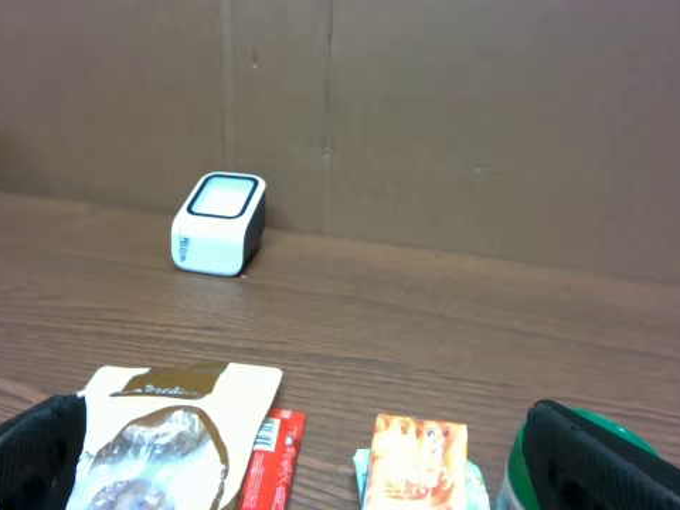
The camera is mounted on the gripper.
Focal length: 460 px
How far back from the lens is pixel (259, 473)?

279mm.

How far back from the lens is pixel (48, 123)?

695mm.

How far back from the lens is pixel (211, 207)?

533mm.

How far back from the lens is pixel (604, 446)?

74mm.

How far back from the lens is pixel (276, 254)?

592mm.

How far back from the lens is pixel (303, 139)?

609mm.

